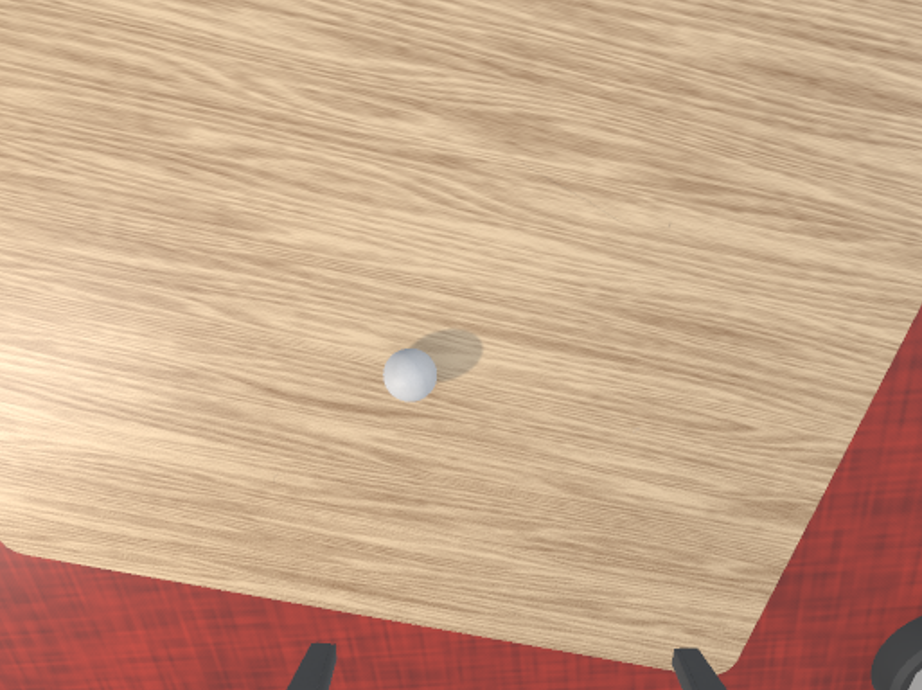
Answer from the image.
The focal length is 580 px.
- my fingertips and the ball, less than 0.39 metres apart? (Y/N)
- Y
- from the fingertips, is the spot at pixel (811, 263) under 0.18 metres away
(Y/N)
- N
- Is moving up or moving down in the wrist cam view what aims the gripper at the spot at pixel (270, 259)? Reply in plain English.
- Nudge it up.
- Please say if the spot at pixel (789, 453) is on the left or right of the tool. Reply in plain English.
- It's right for the spot at pixel (789, 453).
